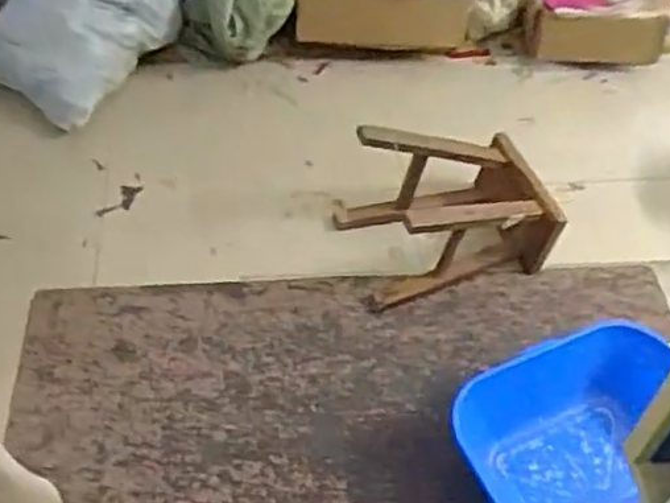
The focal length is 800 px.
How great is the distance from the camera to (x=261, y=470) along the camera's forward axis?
65.61 inches

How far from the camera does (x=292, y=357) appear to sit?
6.005 ft

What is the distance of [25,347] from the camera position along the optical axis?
1871 millimetres

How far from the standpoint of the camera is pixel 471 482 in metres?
1.63

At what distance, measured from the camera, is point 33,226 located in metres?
2.08

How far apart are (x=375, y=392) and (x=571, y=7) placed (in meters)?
1.50

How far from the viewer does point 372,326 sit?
6.249 ft

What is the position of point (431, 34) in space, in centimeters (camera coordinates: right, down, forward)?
(30.6, -68.2, 251.8)

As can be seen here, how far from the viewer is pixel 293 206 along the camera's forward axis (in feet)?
6.76

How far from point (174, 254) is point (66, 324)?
33.0cm

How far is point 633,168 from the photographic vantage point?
7.646 feet

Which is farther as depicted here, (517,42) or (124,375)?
(517,42)

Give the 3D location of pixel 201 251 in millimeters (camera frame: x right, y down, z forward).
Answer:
(-344, 0, 2069)

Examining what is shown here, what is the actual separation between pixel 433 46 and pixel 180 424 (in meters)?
1.45

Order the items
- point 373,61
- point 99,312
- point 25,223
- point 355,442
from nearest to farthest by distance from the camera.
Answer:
point 355,442 → point 99,312 → point 25,223 → point 373,61

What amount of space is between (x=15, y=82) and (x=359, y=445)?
1.47 m

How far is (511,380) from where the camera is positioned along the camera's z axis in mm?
1664

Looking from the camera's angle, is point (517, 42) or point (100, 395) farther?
point (517, 42)

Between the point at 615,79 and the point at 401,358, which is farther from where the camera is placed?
the point at 615,79

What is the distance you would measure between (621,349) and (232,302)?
886mm

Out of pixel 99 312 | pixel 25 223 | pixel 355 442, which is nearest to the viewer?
pixel 355 442

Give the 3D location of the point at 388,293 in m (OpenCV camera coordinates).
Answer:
(0.130, 0.103, 1.960)

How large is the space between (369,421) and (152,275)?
693 mm
